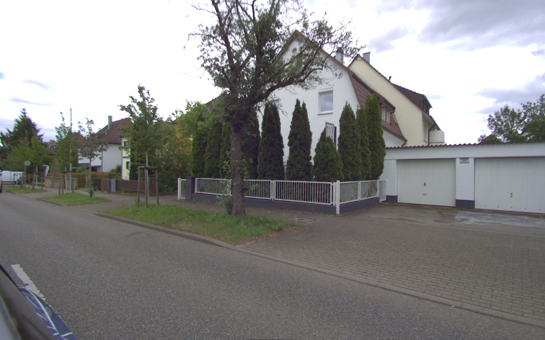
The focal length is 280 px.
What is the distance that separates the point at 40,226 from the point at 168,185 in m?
10.9

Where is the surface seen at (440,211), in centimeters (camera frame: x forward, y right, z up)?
(1116, 680, -165)

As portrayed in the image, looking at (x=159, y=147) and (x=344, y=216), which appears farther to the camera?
(x=159, y=147)

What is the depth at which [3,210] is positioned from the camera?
43.6 ft

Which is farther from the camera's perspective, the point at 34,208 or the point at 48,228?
the point at 34,208

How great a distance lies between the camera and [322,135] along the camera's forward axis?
9.94 metres

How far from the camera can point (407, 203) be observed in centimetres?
1362

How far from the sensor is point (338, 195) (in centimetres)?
968

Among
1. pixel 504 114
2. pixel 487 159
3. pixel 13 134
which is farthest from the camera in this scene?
pixel 13 134

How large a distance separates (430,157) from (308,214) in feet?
23.1

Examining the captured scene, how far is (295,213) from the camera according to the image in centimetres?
1008

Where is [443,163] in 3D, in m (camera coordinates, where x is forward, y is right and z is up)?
(12.67, 7.82, 0.23)

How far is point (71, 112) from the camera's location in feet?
94.8

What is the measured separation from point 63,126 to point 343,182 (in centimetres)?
2001

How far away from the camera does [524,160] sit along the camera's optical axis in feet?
35.8

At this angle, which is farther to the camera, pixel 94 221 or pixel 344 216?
pixel 94 221

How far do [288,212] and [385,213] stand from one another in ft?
11.5

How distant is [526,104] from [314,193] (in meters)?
43.7

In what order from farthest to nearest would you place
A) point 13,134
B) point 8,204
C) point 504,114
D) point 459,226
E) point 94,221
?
point 13,134, point 504,114, point 8,204, point 94,221, point 459,226

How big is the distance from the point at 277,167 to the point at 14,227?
8642mm

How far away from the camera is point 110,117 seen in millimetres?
51875

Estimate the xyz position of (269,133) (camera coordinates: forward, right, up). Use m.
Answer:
(11.61, 0.04, 1.42)

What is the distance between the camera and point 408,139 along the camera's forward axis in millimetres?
23101
